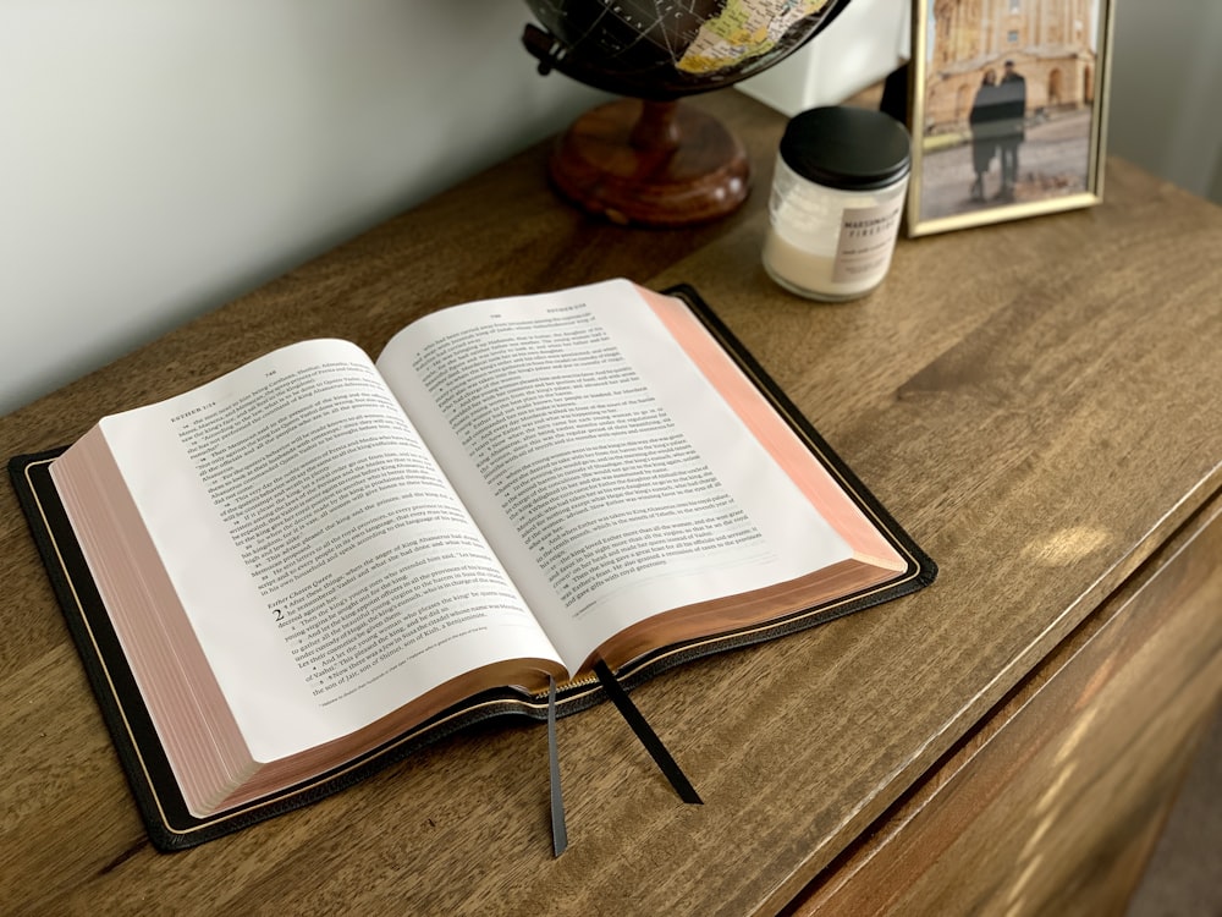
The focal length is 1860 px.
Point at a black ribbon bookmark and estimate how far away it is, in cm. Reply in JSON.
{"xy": [555, 777], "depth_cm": 86.9}
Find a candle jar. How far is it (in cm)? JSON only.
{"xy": [836, 202], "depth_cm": 104.0}
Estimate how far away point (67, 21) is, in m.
0.960
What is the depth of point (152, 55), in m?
1.004
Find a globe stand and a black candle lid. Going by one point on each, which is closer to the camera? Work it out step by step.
Globe stand: at (650, 165), depth ≈ 114.5 cm
Black candle lid: at (847, 147), depth ≈ 104.1 cm
Comparison: 104.1 < 114.5
Closer to the camera: black candle lid
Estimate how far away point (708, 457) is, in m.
0.973
